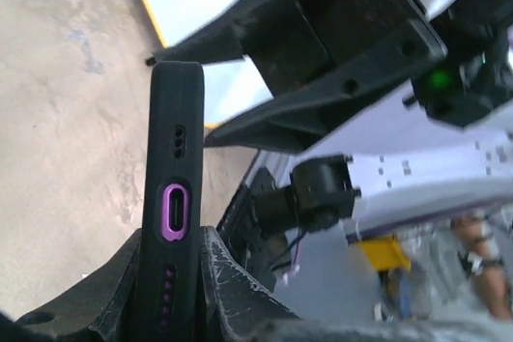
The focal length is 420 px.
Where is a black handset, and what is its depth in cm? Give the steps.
Position in the image: (163, 298)
Edges: (142, 221), (199, 226)
Span in the image = √((199 − 142)² + (226 − 221)²) = 57 px
Actual span ≈ 1.2 cm
Depth = focal length × actual span ÷ span in the image = 420 × 1.2 ÷ 57 = 8.8 cm
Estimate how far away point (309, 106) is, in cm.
22.1
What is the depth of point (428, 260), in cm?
134.3
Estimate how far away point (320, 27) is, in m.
0.24
